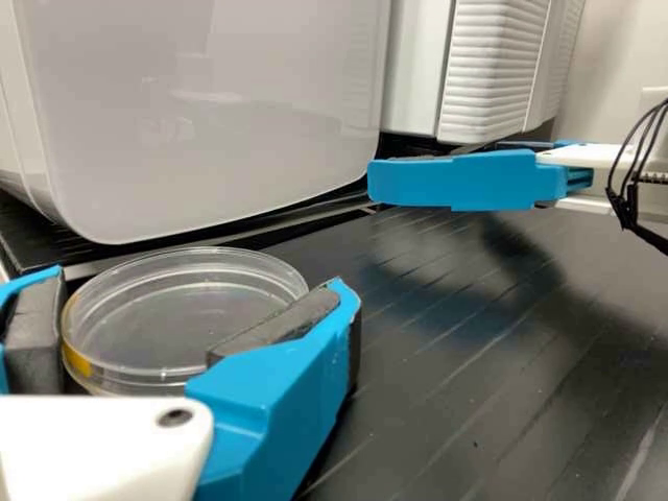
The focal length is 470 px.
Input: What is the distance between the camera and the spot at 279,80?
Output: 0.293 metres
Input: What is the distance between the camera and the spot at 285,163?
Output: 0.321 metres
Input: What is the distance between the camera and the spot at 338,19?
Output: 0.316 metres
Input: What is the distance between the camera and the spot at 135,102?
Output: 0.231 metres
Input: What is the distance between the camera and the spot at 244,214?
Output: 0.305 metres
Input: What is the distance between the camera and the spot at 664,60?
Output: 0.567 metres
